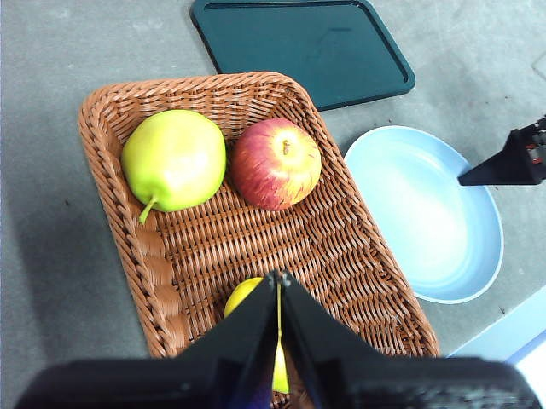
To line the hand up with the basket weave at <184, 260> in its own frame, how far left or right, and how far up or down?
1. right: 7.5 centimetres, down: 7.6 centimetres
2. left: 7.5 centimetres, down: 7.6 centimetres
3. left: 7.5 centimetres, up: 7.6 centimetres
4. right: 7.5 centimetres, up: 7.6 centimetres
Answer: 2
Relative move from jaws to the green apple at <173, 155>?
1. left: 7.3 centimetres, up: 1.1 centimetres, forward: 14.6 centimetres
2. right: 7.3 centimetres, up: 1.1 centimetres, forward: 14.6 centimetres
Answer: 1
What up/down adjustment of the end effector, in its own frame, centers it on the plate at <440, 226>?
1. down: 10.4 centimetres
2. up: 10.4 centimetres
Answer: 1
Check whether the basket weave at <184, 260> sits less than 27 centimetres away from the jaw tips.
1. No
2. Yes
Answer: 2
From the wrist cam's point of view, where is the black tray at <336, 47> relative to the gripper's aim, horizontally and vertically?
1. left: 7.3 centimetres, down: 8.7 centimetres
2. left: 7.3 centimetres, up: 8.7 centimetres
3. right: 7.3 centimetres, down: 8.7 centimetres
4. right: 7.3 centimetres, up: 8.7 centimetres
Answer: 4
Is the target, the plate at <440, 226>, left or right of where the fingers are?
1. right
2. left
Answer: 1
